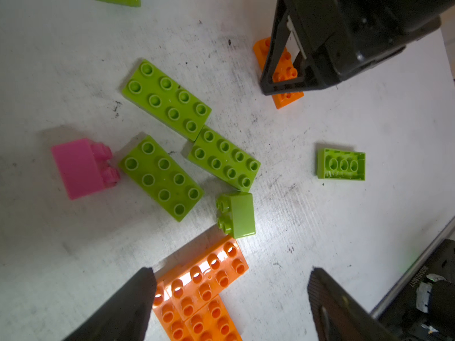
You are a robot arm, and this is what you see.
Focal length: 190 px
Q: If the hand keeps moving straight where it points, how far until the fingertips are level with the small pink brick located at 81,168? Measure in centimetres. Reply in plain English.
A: The approach-axis offset between the TCP and the small pink brick located at 81,168 is 4.0 cm.
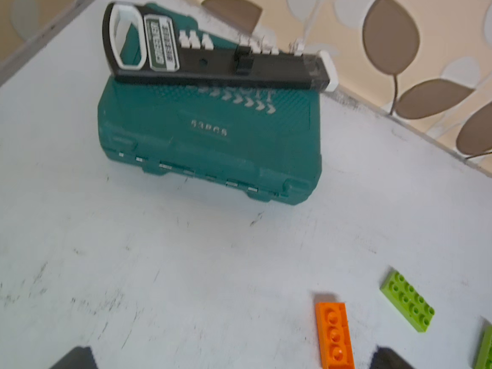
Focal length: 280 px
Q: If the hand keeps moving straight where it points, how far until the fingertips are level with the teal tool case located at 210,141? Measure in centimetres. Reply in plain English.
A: The approach-axis offset between the TCP and the teal tool case located at 210,141 is 23.3 cm.
